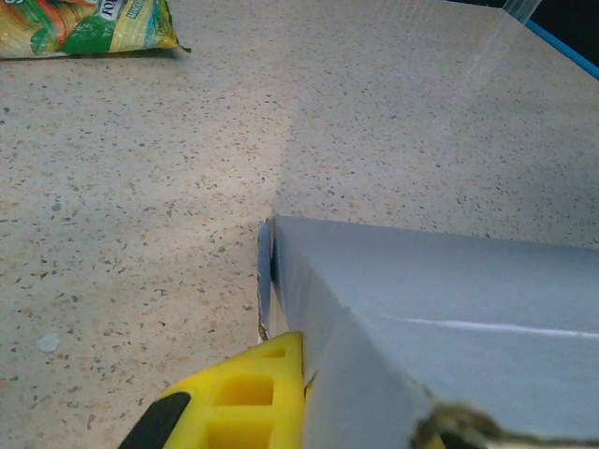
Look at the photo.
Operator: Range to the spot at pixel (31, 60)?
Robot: about 24.8 cm
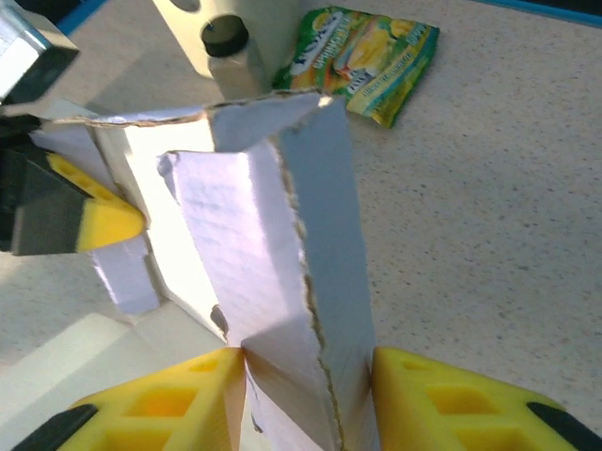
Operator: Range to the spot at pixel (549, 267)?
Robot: about 29.2 cm
